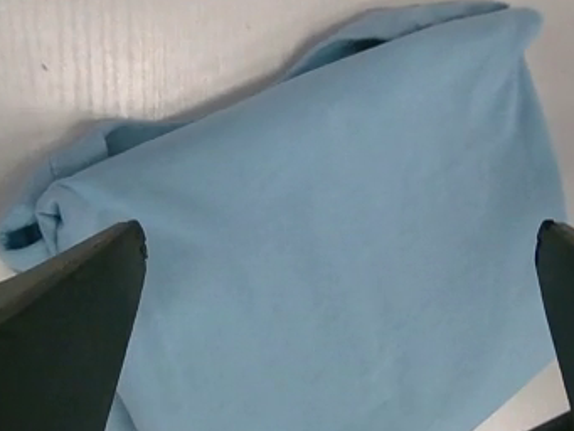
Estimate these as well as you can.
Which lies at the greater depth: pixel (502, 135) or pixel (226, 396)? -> Pixel (502, 135), I'd say.
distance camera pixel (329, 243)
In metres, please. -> Maybe 0.298 m.
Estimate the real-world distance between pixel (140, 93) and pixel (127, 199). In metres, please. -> I'd say 0.043 m.
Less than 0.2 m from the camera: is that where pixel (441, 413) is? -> no
